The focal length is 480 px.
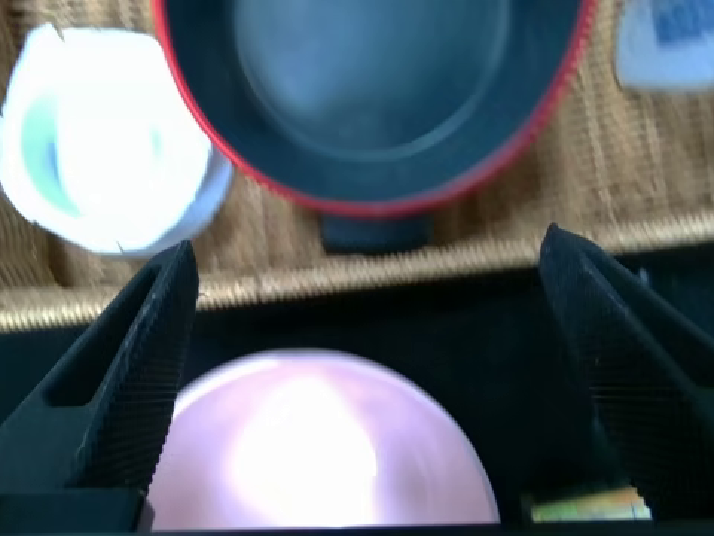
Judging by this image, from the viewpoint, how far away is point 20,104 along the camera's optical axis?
20.1 cm

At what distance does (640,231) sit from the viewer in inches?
7.55

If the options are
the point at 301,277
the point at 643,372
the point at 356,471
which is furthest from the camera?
the point at 356,471

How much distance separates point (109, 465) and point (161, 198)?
0.152 metres

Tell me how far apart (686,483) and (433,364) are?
0.182m

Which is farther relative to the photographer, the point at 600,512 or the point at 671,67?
the point at 600,512

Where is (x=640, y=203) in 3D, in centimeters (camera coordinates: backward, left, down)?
(-25.2, -14.5, -3.3)

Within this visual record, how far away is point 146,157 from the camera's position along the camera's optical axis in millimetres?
208

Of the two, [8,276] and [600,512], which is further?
[600,512]

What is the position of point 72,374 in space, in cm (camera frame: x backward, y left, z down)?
(-7.9, 4.9, 1.8)

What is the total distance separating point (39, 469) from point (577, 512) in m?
0.251

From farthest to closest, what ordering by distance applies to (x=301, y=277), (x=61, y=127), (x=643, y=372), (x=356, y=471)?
(x=356, y=471) → (x=61, y=127) → (x=301, y=277) → (x=643, y=372)

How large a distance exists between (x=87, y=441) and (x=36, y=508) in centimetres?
1.1

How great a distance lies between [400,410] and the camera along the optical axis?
20.5 centimetres

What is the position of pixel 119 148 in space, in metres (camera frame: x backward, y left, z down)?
(-0.209, 0.106, -0.054)

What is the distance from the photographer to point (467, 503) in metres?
0.202

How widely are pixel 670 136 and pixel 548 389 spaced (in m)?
0.143

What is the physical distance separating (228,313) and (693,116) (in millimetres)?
260

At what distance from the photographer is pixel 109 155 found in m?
0.209

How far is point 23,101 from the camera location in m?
0.201

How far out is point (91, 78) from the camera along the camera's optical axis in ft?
0.680

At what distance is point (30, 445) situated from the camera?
0.067 meters

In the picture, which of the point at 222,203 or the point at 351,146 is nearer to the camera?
the point at 351,146
